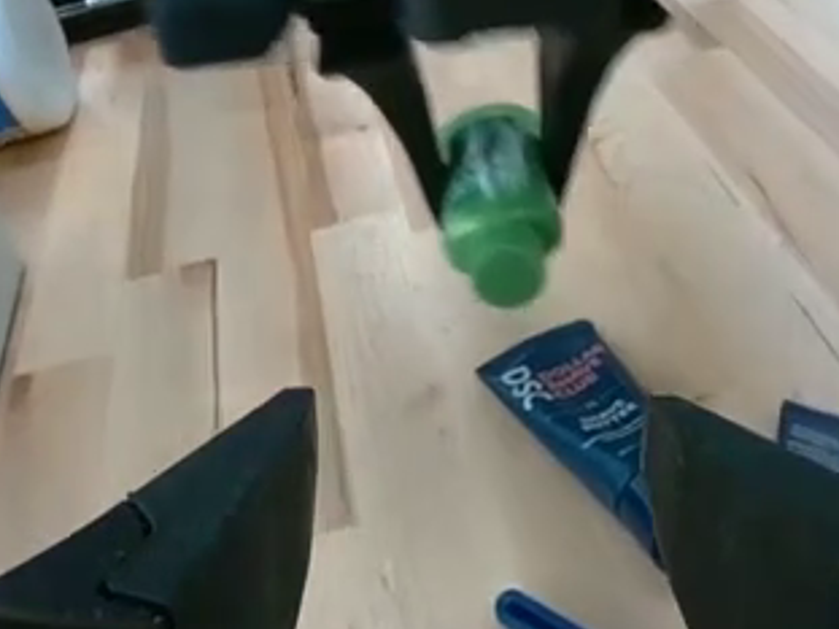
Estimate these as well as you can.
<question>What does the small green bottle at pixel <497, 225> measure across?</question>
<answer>34 mm</answer>
